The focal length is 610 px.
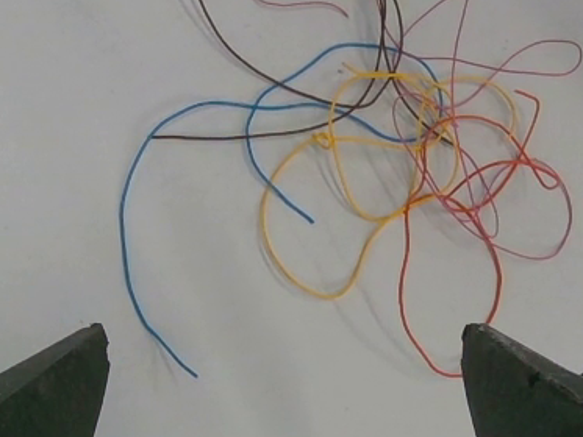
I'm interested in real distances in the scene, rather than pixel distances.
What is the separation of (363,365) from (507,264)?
11.9 centimetres

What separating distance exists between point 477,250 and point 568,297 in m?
0.069

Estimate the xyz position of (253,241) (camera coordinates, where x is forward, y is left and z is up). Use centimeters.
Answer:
(37.5, 2.3, -1.4)

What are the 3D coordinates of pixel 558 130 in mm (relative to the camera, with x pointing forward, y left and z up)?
(431, -187, 61)

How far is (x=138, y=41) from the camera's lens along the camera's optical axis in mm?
398

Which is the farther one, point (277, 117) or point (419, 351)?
point (277, 117)

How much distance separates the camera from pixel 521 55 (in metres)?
0.442

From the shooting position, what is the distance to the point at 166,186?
0.376m

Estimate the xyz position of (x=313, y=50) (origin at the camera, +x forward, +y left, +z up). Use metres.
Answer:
(0.416, -0.015, 0.111)

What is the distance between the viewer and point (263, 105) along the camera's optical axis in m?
0.400

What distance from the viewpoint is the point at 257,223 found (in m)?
0.378

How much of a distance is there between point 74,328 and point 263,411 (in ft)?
0.390

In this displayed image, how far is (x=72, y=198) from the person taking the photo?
365 millimetres

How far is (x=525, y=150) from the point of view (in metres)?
0.422

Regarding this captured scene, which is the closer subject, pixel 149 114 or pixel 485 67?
pixel 149 114

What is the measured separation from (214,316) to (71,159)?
128 mm

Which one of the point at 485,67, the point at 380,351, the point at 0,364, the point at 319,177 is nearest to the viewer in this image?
the point at 0,364

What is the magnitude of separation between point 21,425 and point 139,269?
26.4 cm

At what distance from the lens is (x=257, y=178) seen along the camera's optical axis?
38.6 centimetres

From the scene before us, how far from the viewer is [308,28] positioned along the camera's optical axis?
420 millimetres

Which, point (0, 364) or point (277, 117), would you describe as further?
point (277, 117)

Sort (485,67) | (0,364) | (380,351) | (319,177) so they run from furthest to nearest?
1. (485,67)
2. (319,177)
3. (380,351)
4. (0,364)

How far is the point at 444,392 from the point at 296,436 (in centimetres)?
9.6
